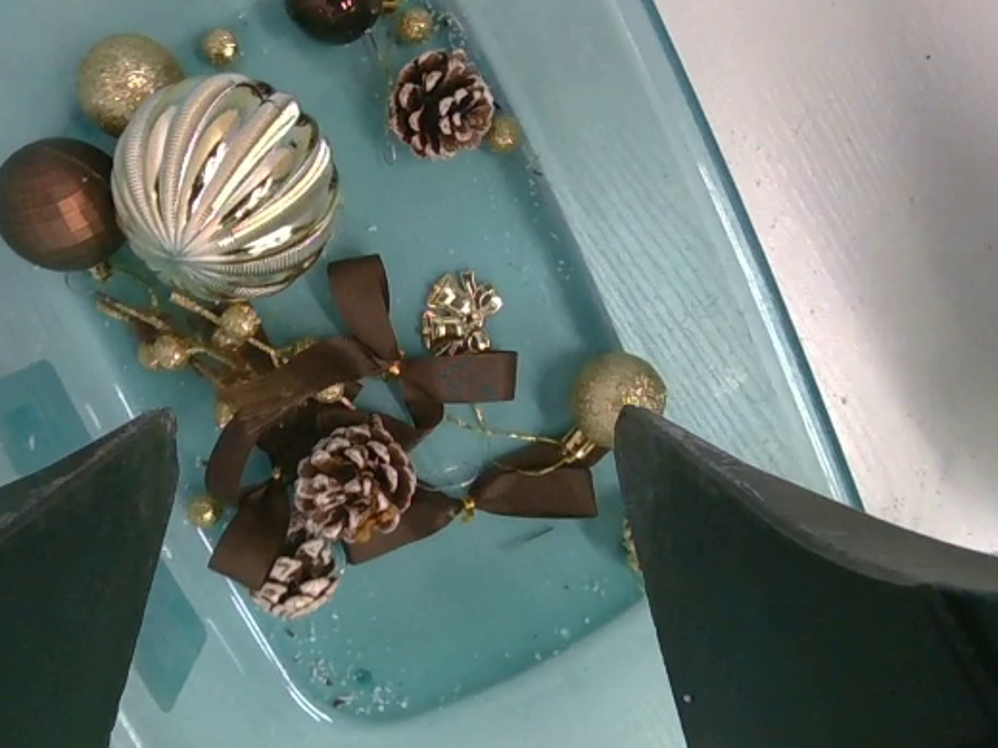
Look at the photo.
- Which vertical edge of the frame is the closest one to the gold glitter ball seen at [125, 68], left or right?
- left
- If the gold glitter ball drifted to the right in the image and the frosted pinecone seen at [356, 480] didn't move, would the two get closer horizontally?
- yes
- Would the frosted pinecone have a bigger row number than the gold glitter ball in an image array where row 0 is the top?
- yes
